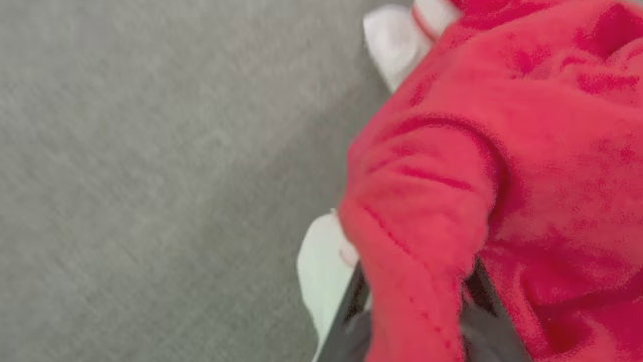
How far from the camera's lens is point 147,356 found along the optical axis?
175mm

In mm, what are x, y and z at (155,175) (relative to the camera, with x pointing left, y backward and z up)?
(57, -186, 2)

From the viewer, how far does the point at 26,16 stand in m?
0.203

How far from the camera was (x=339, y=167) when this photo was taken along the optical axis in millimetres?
185

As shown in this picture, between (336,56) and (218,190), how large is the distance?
0.067 meters

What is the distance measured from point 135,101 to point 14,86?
43 millimetres

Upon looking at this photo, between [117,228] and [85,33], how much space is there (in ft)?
0.247

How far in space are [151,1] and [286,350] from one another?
0.140 meters

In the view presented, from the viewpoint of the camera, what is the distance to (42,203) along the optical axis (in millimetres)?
186

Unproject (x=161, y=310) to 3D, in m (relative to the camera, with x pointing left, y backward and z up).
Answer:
(0.052, -0.178, -0.043)

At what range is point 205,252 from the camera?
0.181 m

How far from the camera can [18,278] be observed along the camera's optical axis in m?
0.181

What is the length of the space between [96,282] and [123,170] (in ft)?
0.127

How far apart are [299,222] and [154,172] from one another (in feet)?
0.175

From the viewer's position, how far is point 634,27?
12.5cm

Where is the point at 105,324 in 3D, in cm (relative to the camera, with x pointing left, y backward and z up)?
(7.0, -17.7, -4.7)

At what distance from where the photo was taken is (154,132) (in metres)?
0.189

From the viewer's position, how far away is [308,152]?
0.186 metres
